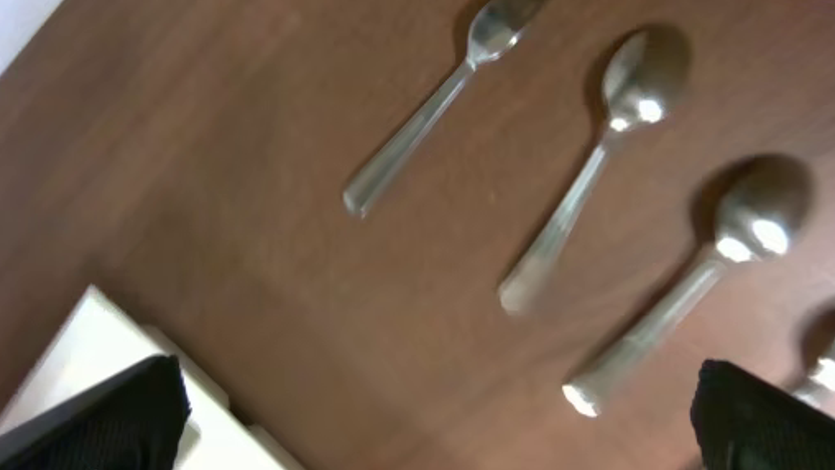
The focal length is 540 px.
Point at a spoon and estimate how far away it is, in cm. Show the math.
Pixel: (761, 212)
Opposite edges: (593, 417), (803, 166)
Span in pixels = √((803 - 593)² + (417 - 166)²) = 327 px
Real span ≈ 18.7 cm
Depth = focal length · real span / span in pixels = 540 · 18.7 / 327 = 30.9 cm
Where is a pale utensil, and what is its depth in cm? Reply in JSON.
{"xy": [498, 25], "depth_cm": 32.3}
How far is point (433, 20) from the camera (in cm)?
33.2
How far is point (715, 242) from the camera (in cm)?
30.2
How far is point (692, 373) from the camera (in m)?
0.307
